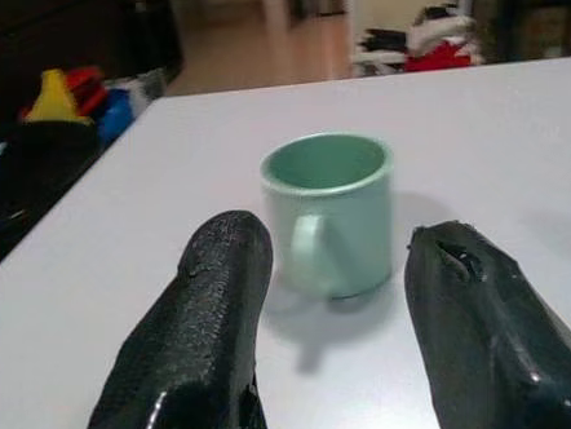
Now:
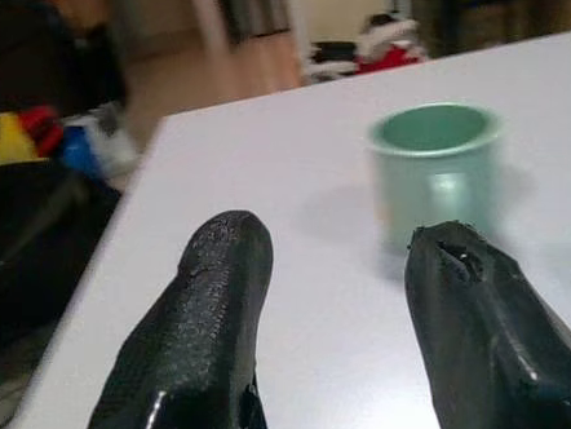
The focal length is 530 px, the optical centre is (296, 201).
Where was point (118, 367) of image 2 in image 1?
on the gripper
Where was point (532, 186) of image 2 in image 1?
hidden
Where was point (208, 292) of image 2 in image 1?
on the gripper
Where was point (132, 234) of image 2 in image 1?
[81, 217]
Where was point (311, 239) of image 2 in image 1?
hidden
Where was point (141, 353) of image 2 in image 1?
on the gripper
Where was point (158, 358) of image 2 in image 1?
on the gripper
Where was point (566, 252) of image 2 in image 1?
hidden
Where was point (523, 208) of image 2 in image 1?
hidden
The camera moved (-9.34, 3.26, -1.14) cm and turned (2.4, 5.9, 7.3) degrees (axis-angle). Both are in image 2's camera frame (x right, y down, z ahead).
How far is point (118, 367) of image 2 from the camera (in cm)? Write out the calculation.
Same point in image 1: it moves with the camera, so can't triangulate
Depth ≈ 6.4 cm
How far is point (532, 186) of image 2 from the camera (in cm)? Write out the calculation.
Same point in image 1: hidden, so can't triangulate
Depth ≈ 40.0 cm
